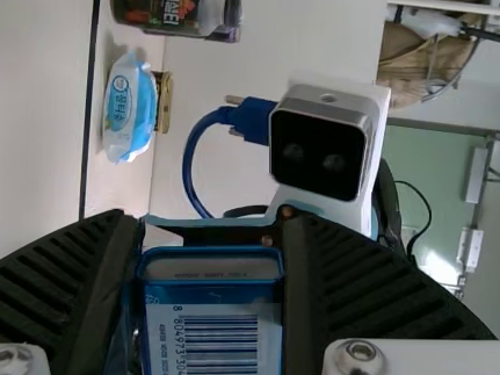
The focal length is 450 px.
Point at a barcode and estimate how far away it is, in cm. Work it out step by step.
Position in the image: (222, 343)
Edges: (185, 355), (256, 354)
Apparent span = sqrt((256 - 185)**2 + (355 - 354)**2) = 71 px
True span ~ 1.7 cm
Distance = focal length * true span / apparent span = 450 * 1.7 / 71 = 10.8 cm
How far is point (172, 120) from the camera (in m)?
0.857
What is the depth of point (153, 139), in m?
0.857
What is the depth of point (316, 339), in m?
0.078
